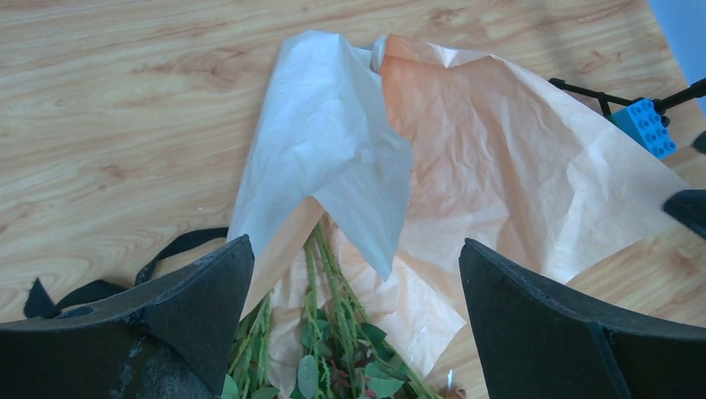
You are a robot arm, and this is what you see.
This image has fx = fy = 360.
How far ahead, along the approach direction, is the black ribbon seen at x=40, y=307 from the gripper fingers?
58 mm

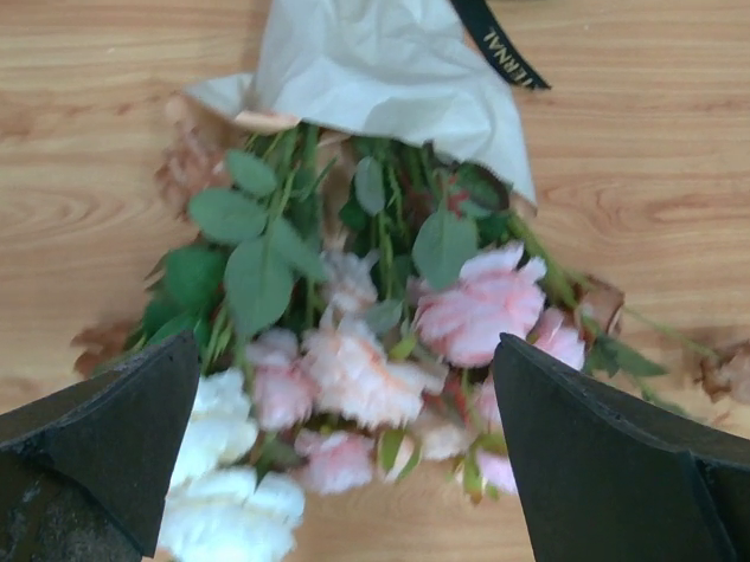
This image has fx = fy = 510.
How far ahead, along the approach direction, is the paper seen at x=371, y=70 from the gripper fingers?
197 mm

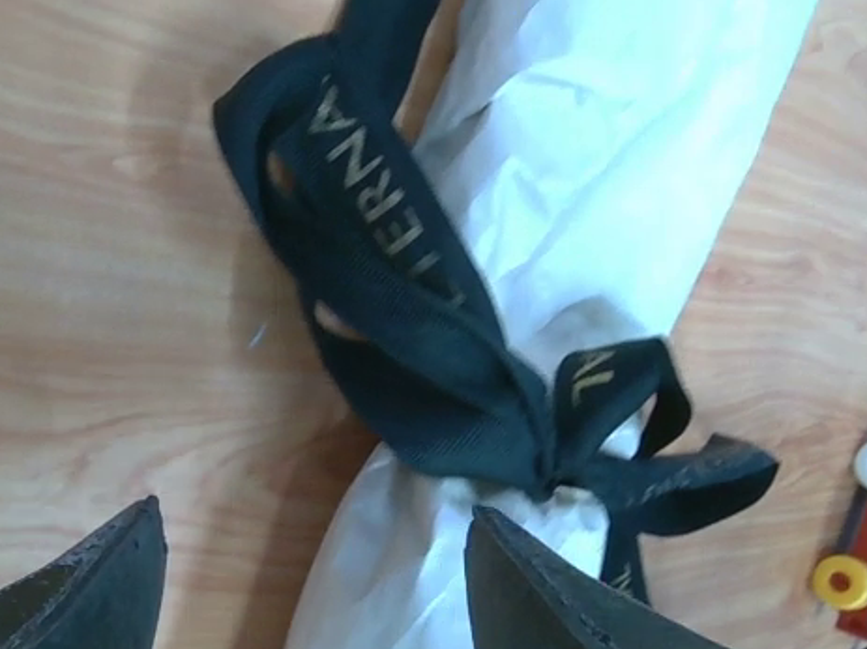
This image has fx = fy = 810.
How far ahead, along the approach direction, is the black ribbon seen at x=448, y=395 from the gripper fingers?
33 mm

